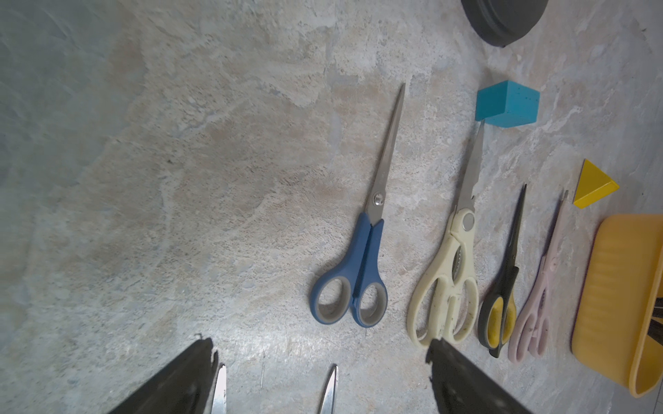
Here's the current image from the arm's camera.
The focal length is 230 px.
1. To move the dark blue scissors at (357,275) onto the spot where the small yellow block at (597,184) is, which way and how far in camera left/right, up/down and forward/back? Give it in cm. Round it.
right: 32, up: 8, forward: 12
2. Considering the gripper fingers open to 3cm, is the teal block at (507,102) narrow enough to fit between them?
No.
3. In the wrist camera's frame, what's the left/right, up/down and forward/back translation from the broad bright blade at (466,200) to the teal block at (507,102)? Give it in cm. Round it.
right: 2, up: 7, back: 2
